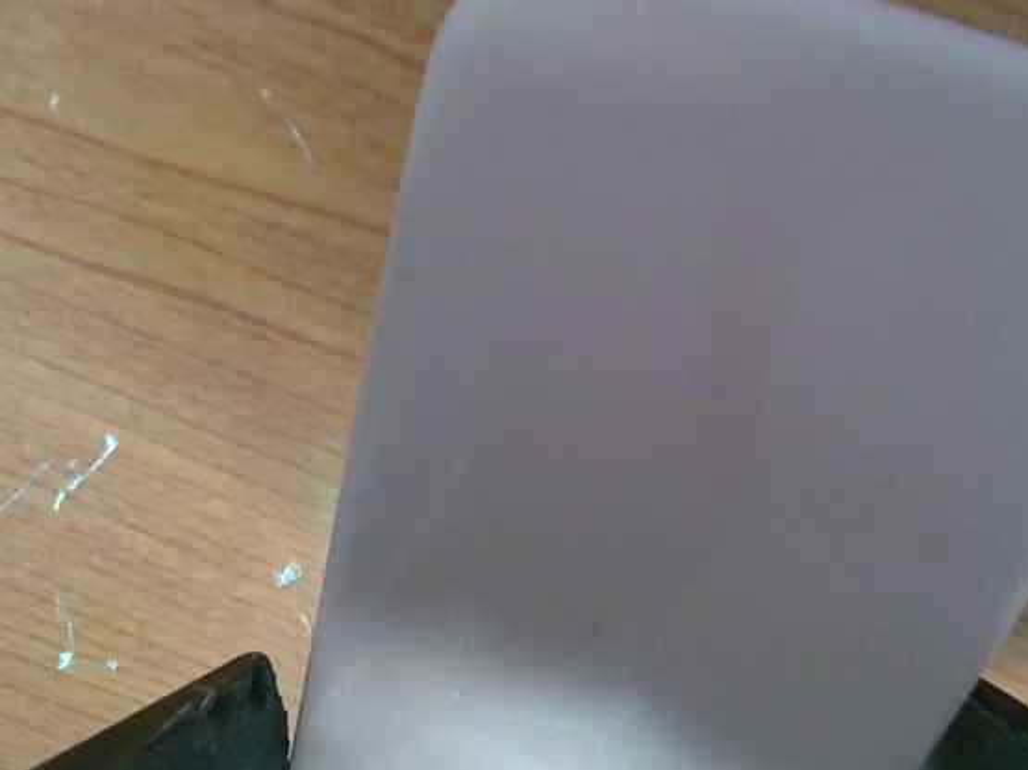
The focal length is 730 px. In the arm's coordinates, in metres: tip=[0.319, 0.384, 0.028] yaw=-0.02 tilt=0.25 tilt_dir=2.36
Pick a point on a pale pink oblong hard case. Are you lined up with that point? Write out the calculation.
Pale pink oblong hard case: pixel (780, 319)
Going straight down, the gripper lands at: (603, 687)
Gap right in the image ≈ 0.019 m
Gap up in the image ≈ 0.050 m
Image right, in the arm's axes = (cos(yaw), sin(yaw)) = (cos(-0.02), sin(-0.02)) = (1.000, -0.020)
Image up, in the arm's axes = (-sin(yaw), cos(yaw)) = (0.020, 1.000)
Move = gap right × image right + gap up × image up = 0.019 × (1.000, -0.020) + 0.050 × (0.020, 1.000) = (0.020, 0.050) m
Target = tip + move = (0.319, 0.384) + (0.020, 0.050) = (0.339, 0.434) m
Length of the move = √(0.020² + 0.050²) = 0.054 m
Lined up (within 0.02 m)? 0.054 ≥ 0.02, so no
